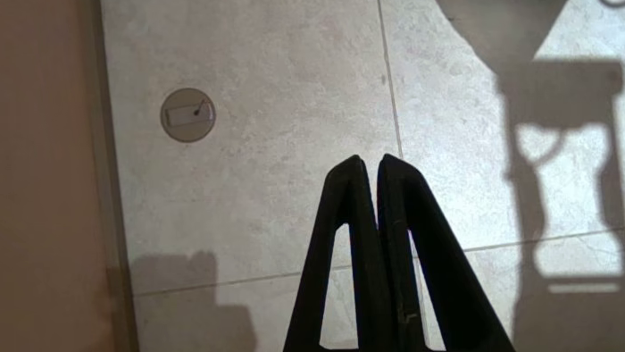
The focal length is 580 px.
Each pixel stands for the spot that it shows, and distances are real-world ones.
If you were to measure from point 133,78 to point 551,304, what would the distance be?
50.8 cm

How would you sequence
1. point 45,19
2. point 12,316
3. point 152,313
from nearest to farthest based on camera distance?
1. point 12,316
2. point 45,19
3. point 152,313

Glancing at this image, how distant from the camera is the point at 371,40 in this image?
64.7 cm

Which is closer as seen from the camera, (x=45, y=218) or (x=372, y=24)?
(x=45, y=218)

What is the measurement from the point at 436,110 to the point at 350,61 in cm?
10.7

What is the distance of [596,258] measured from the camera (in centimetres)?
62.1

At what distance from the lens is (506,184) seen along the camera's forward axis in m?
0.630

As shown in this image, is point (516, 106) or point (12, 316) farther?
point (516, 106)

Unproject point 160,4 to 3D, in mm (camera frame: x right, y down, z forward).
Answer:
(-168, -186, 648)

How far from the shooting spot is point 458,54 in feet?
2.120

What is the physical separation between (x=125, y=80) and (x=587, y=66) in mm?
504

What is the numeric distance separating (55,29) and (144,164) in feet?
0.542

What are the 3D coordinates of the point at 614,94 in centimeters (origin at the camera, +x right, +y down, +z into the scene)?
(32.9, -8.9, 64.3)

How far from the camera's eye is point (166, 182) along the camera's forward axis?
625 millimetres

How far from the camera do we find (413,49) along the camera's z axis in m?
0.646

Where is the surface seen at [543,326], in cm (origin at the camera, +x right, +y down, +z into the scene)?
(24.3, 16.0, 61.2)

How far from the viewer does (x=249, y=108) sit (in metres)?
0.636

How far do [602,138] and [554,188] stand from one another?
77mm

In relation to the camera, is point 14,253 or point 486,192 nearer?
point 14,253

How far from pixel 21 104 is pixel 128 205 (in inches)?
8.07

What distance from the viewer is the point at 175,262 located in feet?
2.019

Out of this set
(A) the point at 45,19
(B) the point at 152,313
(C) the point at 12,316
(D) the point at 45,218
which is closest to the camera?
(C) the point at 12,316

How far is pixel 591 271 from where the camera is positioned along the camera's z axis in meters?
0.620
